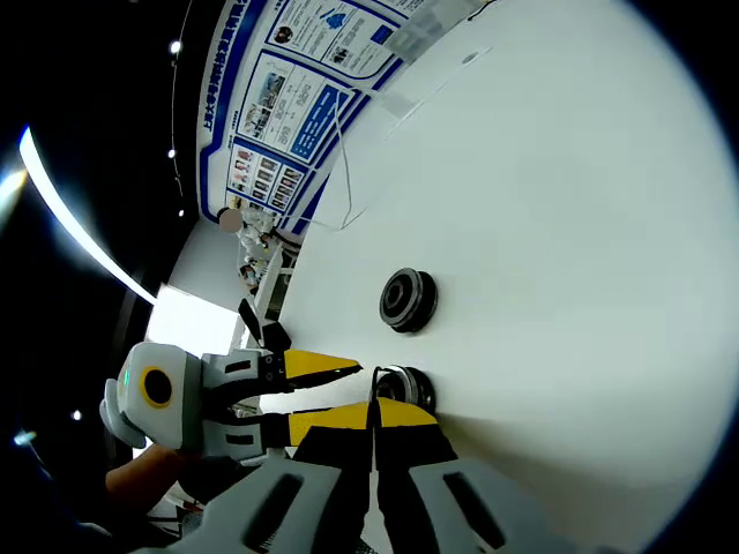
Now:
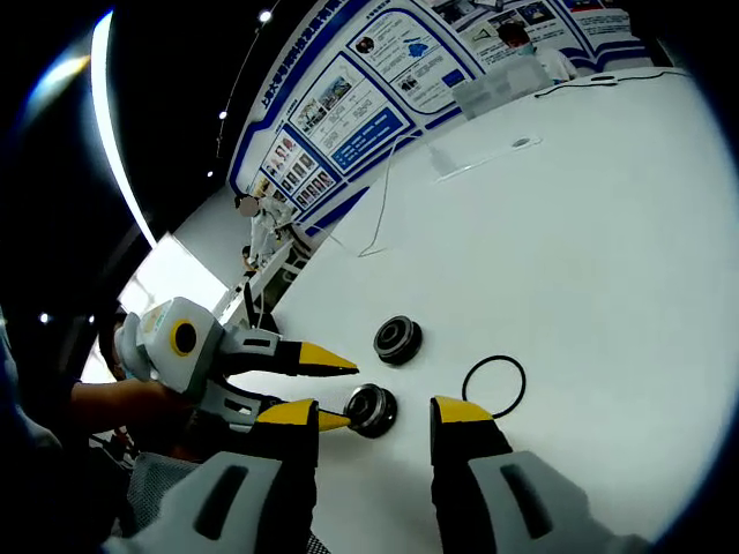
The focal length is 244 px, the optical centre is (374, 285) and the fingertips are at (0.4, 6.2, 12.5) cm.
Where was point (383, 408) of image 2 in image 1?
[415, 393]
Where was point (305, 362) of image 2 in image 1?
[294, 376]
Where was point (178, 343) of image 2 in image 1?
[151, 395]
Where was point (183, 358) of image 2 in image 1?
[163, 409]
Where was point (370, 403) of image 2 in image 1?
[396, 391]
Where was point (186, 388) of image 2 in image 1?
[181, 440]
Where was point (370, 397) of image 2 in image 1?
[394, 384]
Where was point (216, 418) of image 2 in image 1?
[227, 459]
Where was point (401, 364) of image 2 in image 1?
[421, 327]
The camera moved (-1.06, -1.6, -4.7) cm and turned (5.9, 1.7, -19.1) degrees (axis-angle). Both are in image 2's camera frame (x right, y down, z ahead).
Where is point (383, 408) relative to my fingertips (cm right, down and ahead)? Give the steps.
Same point in image 1: (415, 393)
Lens distortion: too large to triangulate
Depth by eye ≈ 16.2 cm
Right of the camera ≈ 0.7 cm
Down from the camera ≈ 9.0 cm
Offset = (right, down, depth) - fingertips = (0.7, 9.0, 16.2) - (0.4, 6.2, 12.5) = (0.3, 2.8, 3.7) cm
Between the fingers? no
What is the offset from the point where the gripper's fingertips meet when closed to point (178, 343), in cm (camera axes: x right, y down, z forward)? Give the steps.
Same point in image 1: (151, 395)
Lens distortion: too large to triangulate
Depth by eye ≈ 13.1 cm
Right of the camera ≈ -14.2 cm
Down from the camera ≈ 4.2 cm
Offset = (right, down, depth) - fingertips = (-14.2, 4.2, 13.1) - (0.4, 6.2, 12.5) = (-14.6, -2.0, 0.6) cm
Between the fingers? no
